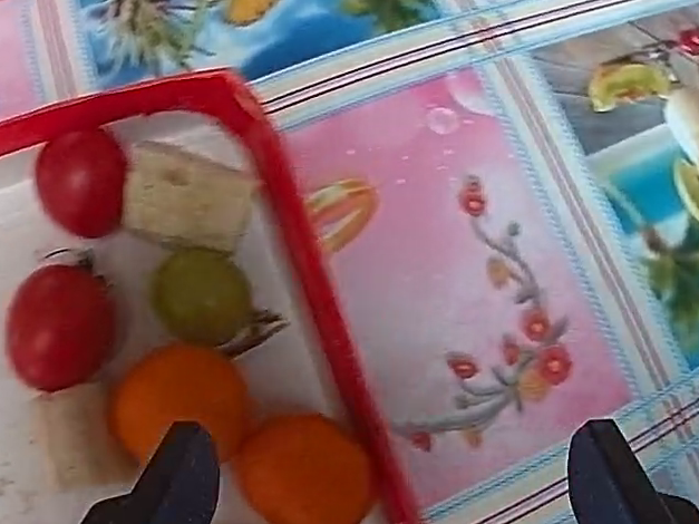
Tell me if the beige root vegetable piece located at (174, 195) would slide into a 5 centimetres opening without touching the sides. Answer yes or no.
Yes
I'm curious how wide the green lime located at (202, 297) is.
Maybe 2.5 centimetres.
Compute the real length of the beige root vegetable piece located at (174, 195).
It comes to about 3.5 centimetres.
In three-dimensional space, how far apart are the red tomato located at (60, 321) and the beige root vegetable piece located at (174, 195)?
Estimated: 4.5 centimetres.
